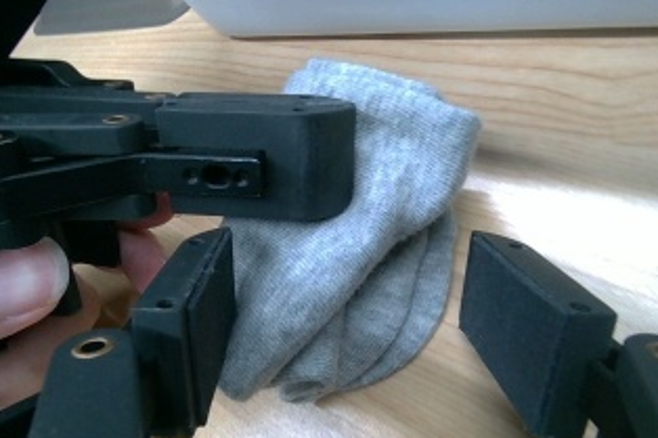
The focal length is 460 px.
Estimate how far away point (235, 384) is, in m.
0.102
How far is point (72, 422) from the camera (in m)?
0.058
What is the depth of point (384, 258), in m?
0.109
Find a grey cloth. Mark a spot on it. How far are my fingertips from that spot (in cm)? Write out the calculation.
Where the fingertips would meet: at (347, 275), depth ≈ 11.2 cm
Grey cloth: at (344, 277), depth ≈ 9.3 cm
Ahead = object depth - fingertip depth = 9.3 - 11.2 = -1.9 cm
Right of the fingertips ≈ -0.2 cm
Down from the fingertips ≈ -0.1 cm
Straight-line distance = sqrt(ahead^2 + right^2 + down^2) = sqrt((-1.9)^2 + (-0.2)^2 + (-0.1)^2) = 1.9 cm
